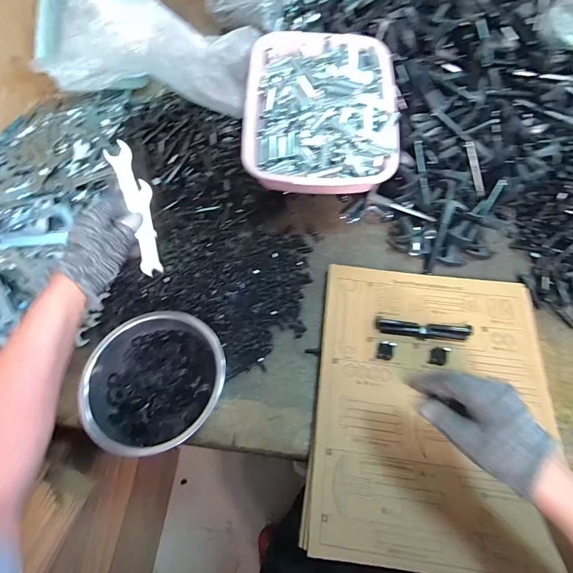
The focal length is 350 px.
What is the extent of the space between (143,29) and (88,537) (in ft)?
2.735

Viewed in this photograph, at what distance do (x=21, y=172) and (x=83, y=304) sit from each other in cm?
47.4

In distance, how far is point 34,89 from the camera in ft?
2.643

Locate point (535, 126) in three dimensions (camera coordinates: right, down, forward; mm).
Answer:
(468, -301, 657)

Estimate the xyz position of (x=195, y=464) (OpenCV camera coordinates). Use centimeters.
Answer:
(-28.8, 56.4, 110.6)

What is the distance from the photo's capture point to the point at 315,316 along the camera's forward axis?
21.20 inches

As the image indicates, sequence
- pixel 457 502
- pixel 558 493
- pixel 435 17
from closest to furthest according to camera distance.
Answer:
pixel 558 493 < pixel 457 502 < pixel 435 17

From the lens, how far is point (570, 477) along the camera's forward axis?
0.298 meters

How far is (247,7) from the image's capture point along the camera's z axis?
88.9 centimetres

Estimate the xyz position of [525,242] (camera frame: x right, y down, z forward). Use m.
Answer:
(0.407, -0.076, 0.595)

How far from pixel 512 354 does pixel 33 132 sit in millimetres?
961

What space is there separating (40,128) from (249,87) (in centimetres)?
47.0

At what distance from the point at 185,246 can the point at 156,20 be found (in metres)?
0.297

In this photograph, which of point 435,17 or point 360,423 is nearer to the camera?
point 360,423

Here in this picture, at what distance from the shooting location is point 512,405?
0.311 meters

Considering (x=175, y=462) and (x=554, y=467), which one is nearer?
(x=554, y=467)

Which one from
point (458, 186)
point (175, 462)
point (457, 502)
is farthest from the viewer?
point (175, 462)

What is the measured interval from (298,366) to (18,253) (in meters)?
0.481

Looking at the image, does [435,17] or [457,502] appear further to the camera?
[435,17]

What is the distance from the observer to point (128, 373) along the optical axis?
1.587ft

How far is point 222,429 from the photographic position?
465mm

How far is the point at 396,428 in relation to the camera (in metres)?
0.445

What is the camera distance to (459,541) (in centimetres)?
38.6
